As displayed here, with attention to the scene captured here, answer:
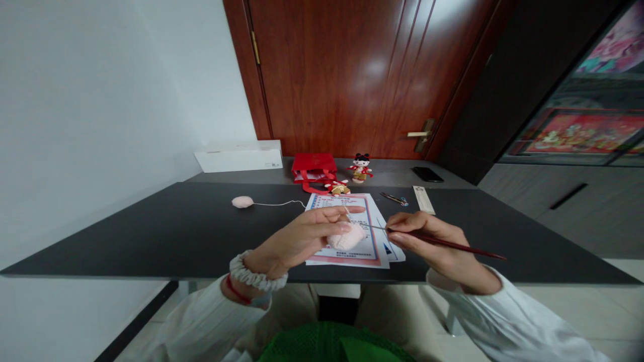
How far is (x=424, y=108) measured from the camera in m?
0.822

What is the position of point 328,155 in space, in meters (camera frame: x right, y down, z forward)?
(-0.005, -0.146, 0.764)

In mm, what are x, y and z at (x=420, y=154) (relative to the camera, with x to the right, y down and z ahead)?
(555, -192, 975)

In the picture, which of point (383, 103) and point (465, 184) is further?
point (383, 103)

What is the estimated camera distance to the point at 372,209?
0.491 meters

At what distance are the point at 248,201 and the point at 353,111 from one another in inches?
29.80

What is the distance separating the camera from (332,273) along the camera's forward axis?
328mm

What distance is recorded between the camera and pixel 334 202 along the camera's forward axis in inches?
20.66

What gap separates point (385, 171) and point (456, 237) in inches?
27.25

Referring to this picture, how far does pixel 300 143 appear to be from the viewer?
94.9 centimetres

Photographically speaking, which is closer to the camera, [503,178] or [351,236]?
[351,236]

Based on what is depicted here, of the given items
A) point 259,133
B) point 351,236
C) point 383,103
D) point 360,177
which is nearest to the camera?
point 351,236

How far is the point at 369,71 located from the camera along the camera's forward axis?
725 mm

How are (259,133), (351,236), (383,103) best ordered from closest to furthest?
(351,236) → (383,103) → (259,133)

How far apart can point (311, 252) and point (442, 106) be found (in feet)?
3.470

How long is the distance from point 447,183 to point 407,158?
0.364m

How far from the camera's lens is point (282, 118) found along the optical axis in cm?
85.8

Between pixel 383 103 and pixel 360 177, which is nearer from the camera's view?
pixel 360 177

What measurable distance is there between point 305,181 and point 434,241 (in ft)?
1.666

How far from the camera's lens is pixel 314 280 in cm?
33.8

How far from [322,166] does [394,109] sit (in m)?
0.576

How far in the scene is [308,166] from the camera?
2.154 feet

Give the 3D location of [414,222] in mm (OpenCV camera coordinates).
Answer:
(87, 62, 165)
